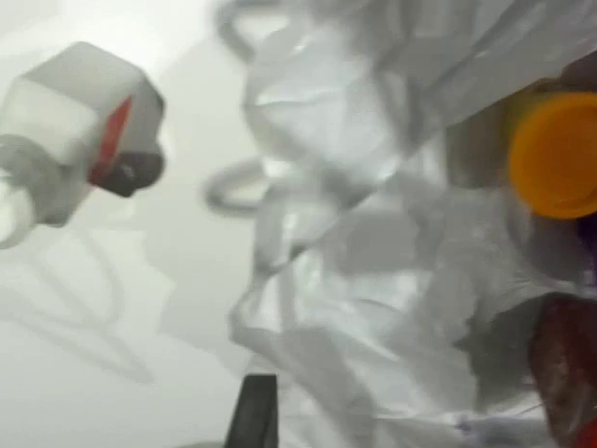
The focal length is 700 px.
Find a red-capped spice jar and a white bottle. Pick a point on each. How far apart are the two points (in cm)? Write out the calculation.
Red-capped spice jar: at (593, 369), depth ≈ 32.2 cm
White bottle: at (68, 142), depth ≈ 25.9 cm
Offset across the image ≈ 23.4 cm
Depth offset = 32.2 − 25.9 = 6.3 cm
Straight-line distance = √(offset across the image² + depth offset²) = √(23.4² + 6.3²) = 24.2 cm
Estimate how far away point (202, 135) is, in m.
0.339
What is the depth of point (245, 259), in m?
0.375
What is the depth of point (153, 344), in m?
0.408
